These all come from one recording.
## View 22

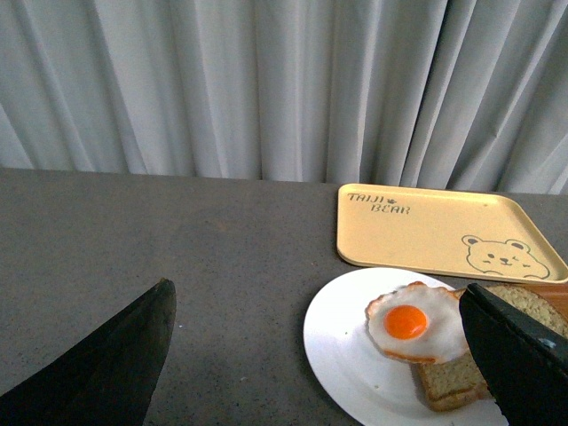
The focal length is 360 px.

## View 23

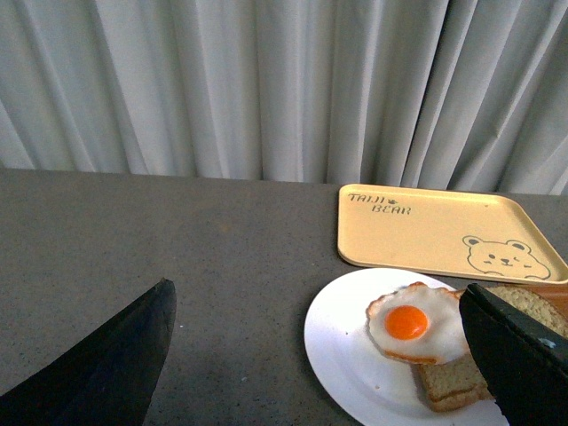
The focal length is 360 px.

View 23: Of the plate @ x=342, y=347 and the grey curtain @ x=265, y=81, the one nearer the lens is the plate.
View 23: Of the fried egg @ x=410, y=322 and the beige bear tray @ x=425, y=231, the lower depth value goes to the fried egg.
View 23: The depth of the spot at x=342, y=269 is 48.0 centimeters.
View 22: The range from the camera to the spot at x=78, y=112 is 65.5 centimeters.
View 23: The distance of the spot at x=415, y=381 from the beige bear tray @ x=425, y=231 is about 28.2 centimeters.
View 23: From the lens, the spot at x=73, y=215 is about 60.4 centimeters away.
